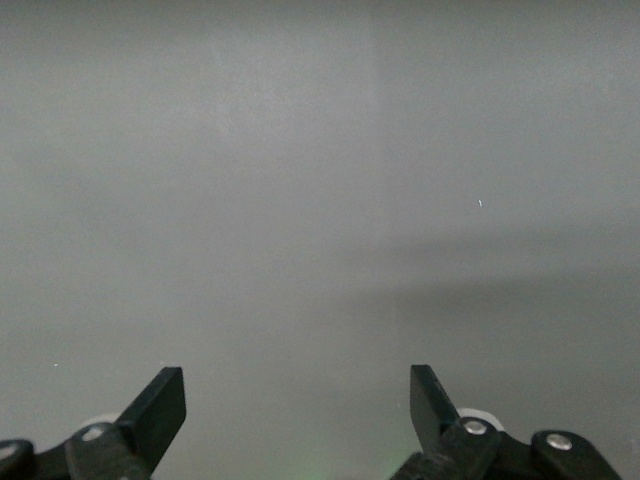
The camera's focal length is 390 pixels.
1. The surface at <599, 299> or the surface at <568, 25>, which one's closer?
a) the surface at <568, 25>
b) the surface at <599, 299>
a
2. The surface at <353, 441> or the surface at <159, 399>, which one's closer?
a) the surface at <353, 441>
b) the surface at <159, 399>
b
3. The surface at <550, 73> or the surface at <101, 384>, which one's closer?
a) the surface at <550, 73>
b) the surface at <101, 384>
a
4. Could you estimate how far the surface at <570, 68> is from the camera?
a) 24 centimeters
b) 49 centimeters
b
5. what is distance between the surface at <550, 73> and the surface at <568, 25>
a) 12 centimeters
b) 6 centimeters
b
